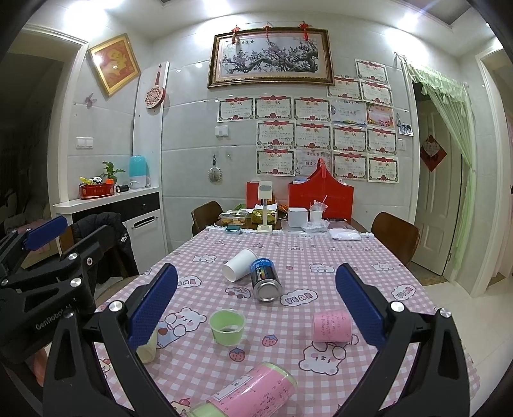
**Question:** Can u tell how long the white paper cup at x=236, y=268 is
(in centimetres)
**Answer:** 10 centimetres

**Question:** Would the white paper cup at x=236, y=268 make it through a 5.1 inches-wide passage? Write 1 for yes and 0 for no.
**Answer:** 1

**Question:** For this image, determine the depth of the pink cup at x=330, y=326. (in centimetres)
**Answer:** 27 centimetres

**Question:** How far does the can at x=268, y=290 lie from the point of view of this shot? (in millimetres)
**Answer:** 405 millimetres

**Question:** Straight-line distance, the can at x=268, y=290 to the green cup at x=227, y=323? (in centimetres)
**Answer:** 12 centimetres

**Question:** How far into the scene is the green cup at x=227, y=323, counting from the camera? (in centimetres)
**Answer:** 33 centimetres

